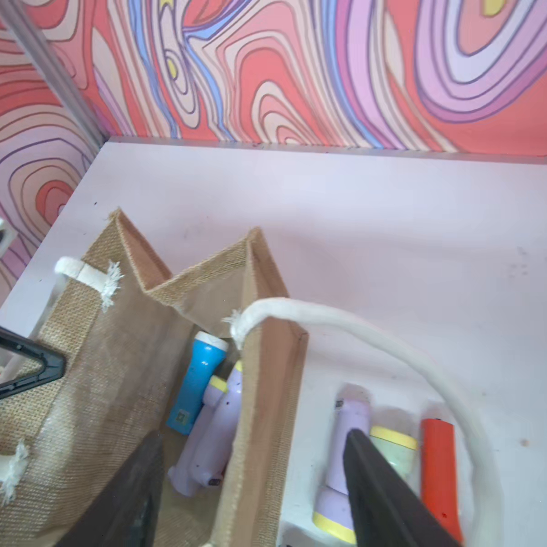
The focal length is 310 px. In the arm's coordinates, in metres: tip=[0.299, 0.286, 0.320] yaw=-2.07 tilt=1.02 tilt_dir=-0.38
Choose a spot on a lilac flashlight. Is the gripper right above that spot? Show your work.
Lilac flashlight: pixel (215, 427)
Where the gripper would land: (308, 467)
Gap right in the picture ≈ -0.095 m
Gap up in the picture ≈ 0.035 m
Picture right, in the arm's axes = (cos(yaw), sin(yaw)) = (cos(-2.07), sin(-2.07)) = (-0.479, -0.878)
Picture up, in the arm's axes = (-sin(yaw), cos(yaw)) = (0.878, -0.479)
Move = gap right × picture right + gap up × picture up = -0.095 × (-0.479, -0.878) + 0.035 × (0.878, -0.479) = (0.076, 0.067) m
New position = tip + move = (0.299, 0.286) + (0.076, 0.067) = (0.375, 0.353) m
Distance to move = √(0.076² + 0.067²) = 0.101 m
Lined up (within 0.02 m)? 0.101 ≥ 0.02, so no
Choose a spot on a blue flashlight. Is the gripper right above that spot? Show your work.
Blue flashlight: pixel (197, 388)
Where the gripper would land: (308, 467)
Gap right in the picture ≈ -0.131 m
Gap up in the picture ≈ 0.080 m
Picture right, in the arm's axes = (cos(yaw), sin(yaw)) = (cos(-2.07), sin(-2.07)) = (-0.479, -0.878)
Picture up, in the arm's axes = (-sin(yaw), cos(yaw)) = (0.878, -0.479)
Move = gap right × picture right + gap up × picture up = -0.131 × (-0.479, -0.878) + 0.080 × (0.878, -0.479) = (0.133, 0.077) m
New position = tip + move = (0.299, 0.286) + (0.133, 0.077) = (0.432, 0.363) m
Distance to move = √(0.133² + 0.077²) = 0.154 m
Lined up (within 0.02 m)? 0.154 ≥ 0.02, so no
